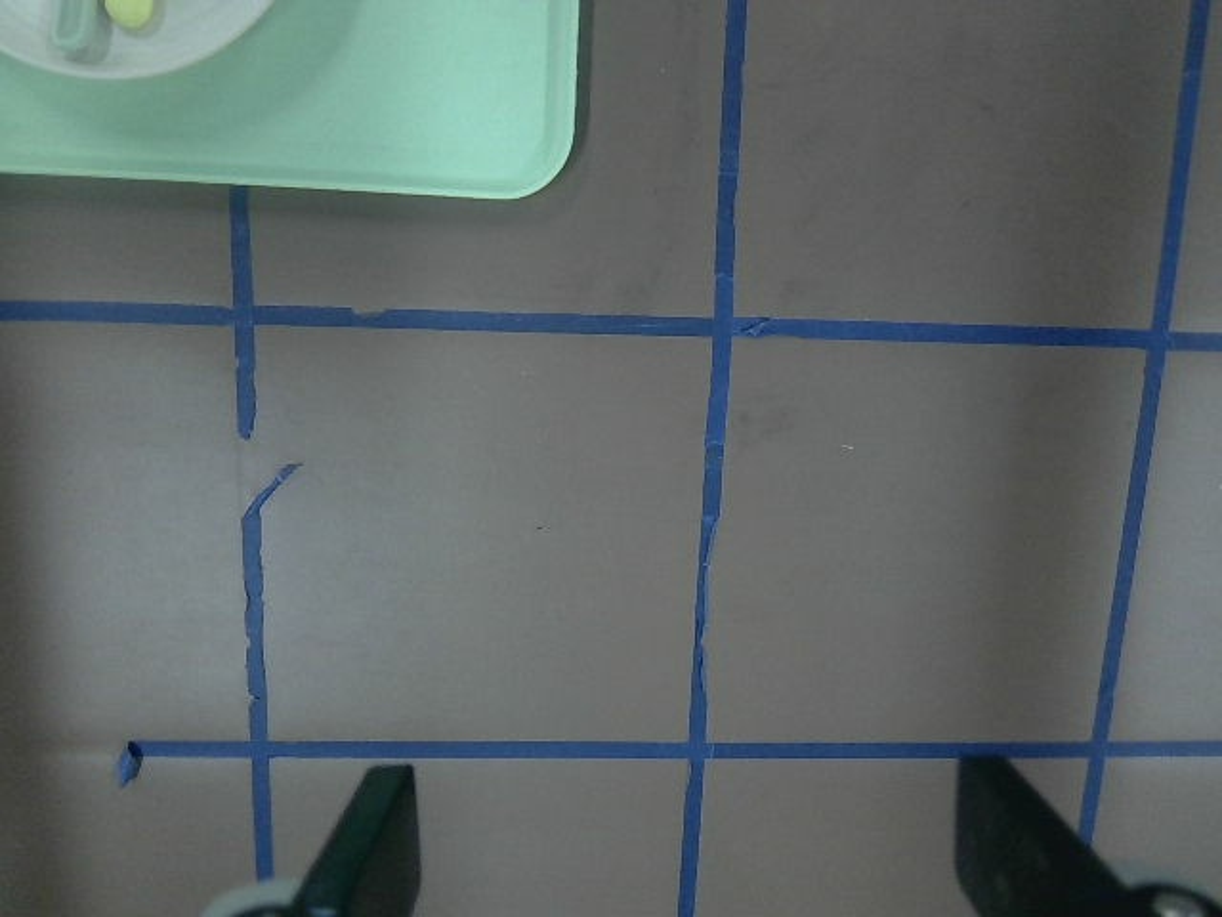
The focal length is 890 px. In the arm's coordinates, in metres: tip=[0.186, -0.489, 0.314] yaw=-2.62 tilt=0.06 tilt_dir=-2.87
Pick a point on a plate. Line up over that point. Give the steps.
Plate: at (125, 52)
Spot straight below the gripper: (608, 499)
Gap right in the image ~ -0.225 m
Gap up in the image ~ 0.225 m
Image right, in the arm's axes = (cos(yaw), sin(yaw)) = (cos(-2.62), sin(-2.62)) = (-0.867, -0.498)
Image up, in the arm's axes = (-sin(yaw), cos(yaw)) = (0.498, -0.867)
Move = gap right * image right + gap up * image up = -0.225 * (-0.867, -0.498) + 0.225 * (0.498, -0.867) = (0.307, -0.083) m
Target = tip + move = (0.186, -0.489) + (0.307, -0.083) = (0.493, -0.572) m
Distance to move = sqrt(0.307**2 + (-0.083)**2) = 0.318 m
Lined up before moving (within 0.02 m)? 0.318 >= 0.02, so no
